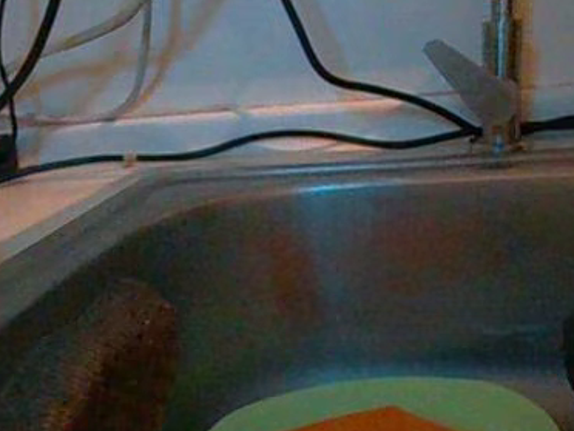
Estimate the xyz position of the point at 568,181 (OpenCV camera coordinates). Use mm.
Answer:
(185, -23, 391)

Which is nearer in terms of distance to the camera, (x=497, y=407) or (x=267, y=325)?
(x=497, y=407)

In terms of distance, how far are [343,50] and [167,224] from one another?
208 mm

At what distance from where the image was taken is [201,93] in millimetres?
532

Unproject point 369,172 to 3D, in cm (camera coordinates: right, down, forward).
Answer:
(5.8, -3.0, 42.8)

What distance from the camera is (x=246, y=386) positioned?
424 millimetres

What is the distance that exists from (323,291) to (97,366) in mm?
365

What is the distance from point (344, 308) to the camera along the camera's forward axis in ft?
1.430

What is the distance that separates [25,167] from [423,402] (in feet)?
1.257

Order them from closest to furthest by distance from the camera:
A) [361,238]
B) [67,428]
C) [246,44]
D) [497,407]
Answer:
[67,428], [497,407], [361,238], [246,44]

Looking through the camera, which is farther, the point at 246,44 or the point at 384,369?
the point at 246,44

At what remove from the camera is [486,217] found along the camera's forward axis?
0.408 meters

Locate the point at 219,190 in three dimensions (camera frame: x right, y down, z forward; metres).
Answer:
(-0.046, -0.017, 0.432)

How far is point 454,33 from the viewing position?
468mm

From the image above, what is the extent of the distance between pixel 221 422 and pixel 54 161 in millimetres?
274

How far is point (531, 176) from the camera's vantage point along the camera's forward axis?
39.7 centimetres

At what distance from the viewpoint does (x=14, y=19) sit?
533 mm

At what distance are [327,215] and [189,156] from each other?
0.508 ft

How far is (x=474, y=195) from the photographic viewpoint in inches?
16.02

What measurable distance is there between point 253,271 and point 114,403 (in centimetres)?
34.9

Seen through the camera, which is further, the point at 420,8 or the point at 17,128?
the point at 17,128

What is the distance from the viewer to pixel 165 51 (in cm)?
52.5

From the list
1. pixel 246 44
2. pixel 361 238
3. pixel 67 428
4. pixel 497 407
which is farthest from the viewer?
pixel 246 44
